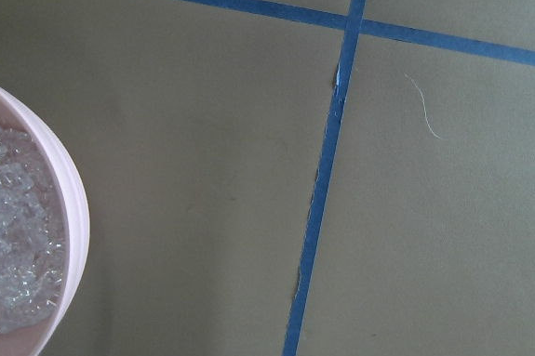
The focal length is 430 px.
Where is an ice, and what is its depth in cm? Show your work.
Location: (19, 230)
Edges: (18, 131), (18, 328)
Span in the image = 328 - 131 = 197 px
Real span ≈ 12.7 cm
Depth = focal length * real span / span in the image = 430 * 12.7 / 197 = 27.7 cm
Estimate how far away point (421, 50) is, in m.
0.306
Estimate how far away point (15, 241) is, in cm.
27.4
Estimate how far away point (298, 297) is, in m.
0.321
